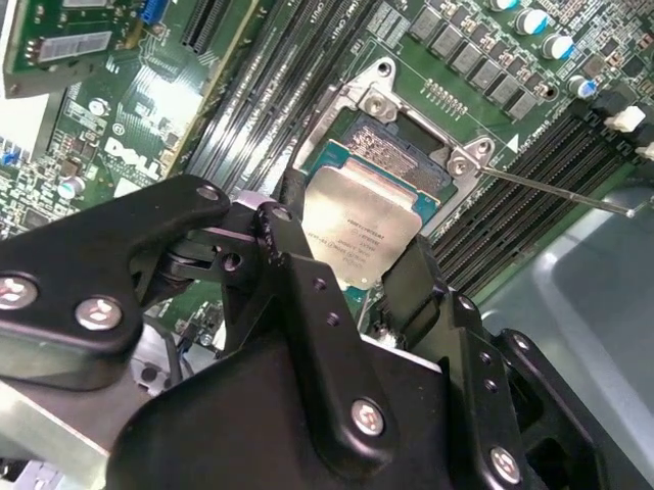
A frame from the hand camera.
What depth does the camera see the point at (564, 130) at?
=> approximately 16.9 centimeters
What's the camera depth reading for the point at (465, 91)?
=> approximately 16.7 centimeters
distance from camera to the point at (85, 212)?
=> approximately 7.7 centimeters
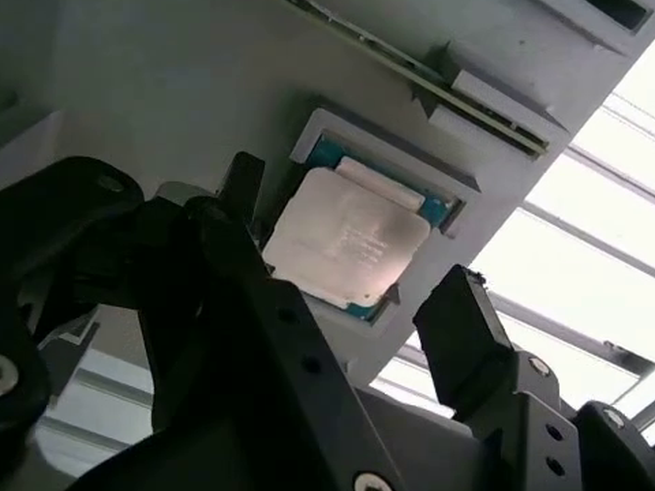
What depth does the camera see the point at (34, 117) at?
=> approximately 15.8 centimeters
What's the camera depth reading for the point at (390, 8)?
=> approximately 14.8 centimeters
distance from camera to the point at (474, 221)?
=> approximately 18.0 centimeters
